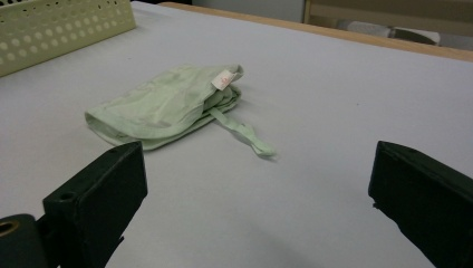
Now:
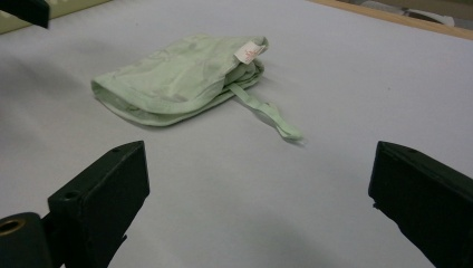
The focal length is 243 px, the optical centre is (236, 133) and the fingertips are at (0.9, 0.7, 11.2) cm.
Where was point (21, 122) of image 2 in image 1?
[19, 153]
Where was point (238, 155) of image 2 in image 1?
[215, 173]
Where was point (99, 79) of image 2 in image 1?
[92, 111]
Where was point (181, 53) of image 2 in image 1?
[166, 83]
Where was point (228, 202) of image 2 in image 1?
[205, 216]
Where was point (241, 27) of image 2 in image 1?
[224, 57]
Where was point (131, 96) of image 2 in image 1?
[119, 124]
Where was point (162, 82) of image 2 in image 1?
[148, 110]
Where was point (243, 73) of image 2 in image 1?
[221, 98]
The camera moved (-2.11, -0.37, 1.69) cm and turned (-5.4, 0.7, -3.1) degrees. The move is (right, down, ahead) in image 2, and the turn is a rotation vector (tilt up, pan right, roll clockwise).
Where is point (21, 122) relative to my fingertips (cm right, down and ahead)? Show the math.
Same point in image 1: (19, 153)
Lens distortion: small
Corrected for the turn = (19, 153) rotated by (5.4, -0.7, 3.1) degrees = (14, 118)
Disparity in x = 14 − 21 = -7 px, too small to triangulate
Depth by eye ≈ 20.2 cm
Right of the camera = (x − centre x) × depth ÷ focal length = (21 − 236) × 20.2 ÷ 243 = -17.9 cm
Down from the camera = (y − centre y) × depth ÷ focal length = (122 − 133) × 20.2 ÷ 243 = -0.9 cm
From the fingertips = (right, down, depth) − fingertips = (-17.9, -0.9, 20.2) − (0.9, 0.7, 11.2) = (-18.8, -1.6, 9.0) cm
Between the fingers? no
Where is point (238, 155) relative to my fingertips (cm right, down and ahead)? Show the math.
Same point in image 1: (215, 173)
Lens distortion: small
Corrected for the turn = (215, 173) rotated by (5.4, -0.7, 3.1) degrees = (211, 149)
Disparity in x = 211 − 238 = -27 px
Pixels from centre = 211 − 236 = -25 px
Depth = (focal length × move right − pixels from centre × move ahead) ÷ disparity = (243 × (-2.11) − (-25) × 1.69) ÷ (-27) = (-512.73 − (-42.25)) ÷ (-27) = -470.48 ÷ (-27) = 17.4 cm
Right of the camera = (x − centre x) × depth ÷ focal length = (238 − 236) × 17.4 ÷ 243 = 0.1 cm
Down from the camera = (y − centre y) × depth ÷ focal length = (155 − 133) × 17.4 ÷ 243 = 1.6 cm
From the fingertips = (right, down, depth) − fingertips = (0.1, 1.6, 17.4) − (0.9, 0.7, 11.2) = (-0.8, 0.9, 6.2) cm
Between the fingers? no
